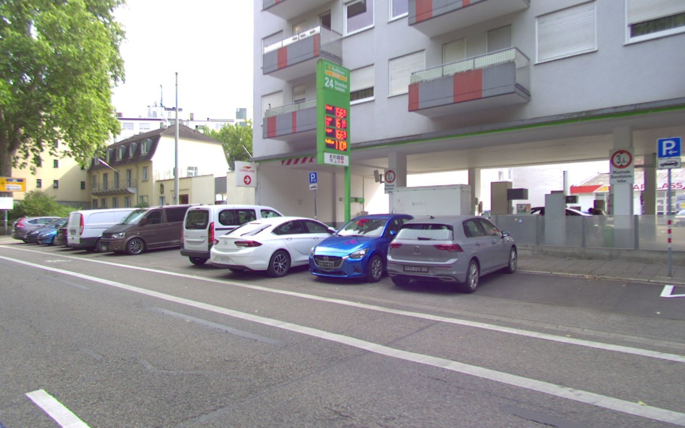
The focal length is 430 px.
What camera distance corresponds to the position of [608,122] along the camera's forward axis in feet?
40.3

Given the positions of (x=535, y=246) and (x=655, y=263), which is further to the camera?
(x=535, y=246)

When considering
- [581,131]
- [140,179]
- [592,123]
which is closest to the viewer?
[592,123]

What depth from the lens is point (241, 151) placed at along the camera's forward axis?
5900 cm

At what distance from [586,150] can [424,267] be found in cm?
1289

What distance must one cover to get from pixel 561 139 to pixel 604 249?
4.37 m

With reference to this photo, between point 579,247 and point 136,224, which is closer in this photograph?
point 579,247

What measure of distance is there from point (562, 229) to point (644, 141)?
18.5ft

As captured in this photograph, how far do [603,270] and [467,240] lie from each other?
4.28 m

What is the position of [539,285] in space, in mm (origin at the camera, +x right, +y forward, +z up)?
(3998, 8899, -1417)

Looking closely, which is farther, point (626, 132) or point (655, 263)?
point (626, 132)

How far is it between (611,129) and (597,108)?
2.07 meters

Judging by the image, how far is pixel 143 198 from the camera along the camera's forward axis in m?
49.5

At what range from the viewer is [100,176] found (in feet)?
186

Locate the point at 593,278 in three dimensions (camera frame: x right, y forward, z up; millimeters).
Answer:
(5448, 9536, -1355)

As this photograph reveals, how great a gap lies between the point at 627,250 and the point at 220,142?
5915 centimetres

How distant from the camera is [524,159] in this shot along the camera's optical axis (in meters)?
20.1

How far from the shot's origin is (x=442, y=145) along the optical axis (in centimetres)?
1566

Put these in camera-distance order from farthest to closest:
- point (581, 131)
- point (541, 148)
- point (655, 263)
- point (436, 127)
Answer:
point (541, 148) > point (436, 127) > point (581, 131) > point (655, 263)

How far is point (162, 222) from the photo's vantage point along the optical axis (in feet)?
59.7

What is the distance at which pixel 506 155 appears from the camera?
18.8 meters

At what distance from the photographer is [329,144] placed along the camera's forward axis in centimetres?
1402

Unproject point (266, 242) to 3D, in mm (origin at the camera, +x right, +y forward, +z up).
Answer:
(-1868, 10426, -671)
